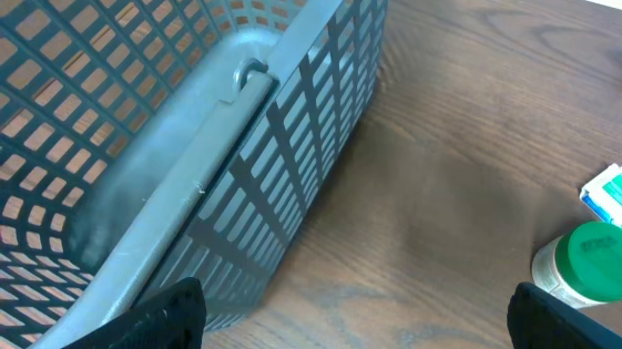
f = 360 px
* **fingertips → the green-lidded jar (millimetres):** 284
